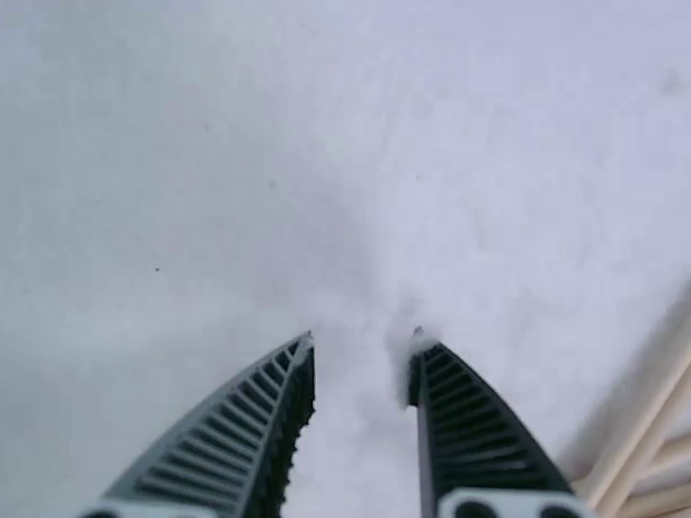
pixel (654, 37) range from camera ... 14 centimeters
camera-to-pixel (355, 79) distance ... 14 centimeters
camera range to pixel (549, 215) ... 14 centimeters
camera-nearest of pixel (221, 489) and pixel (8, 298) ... Pixel (221, 489)
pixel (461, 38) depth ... 14 centimeters
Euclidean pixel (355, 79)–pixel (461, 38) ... 3 centimeters
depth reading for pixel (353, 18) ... 13 centimeters
